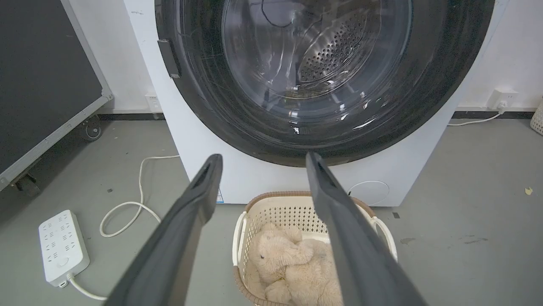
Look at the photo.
- Locate the door with one point.
= 212,106
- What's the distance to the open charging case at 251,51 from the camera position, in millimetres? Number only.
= open charging case not found
- Work out whether pixel 361,137 or pixel 449,282 is the more distant one.
= pixel 449,282
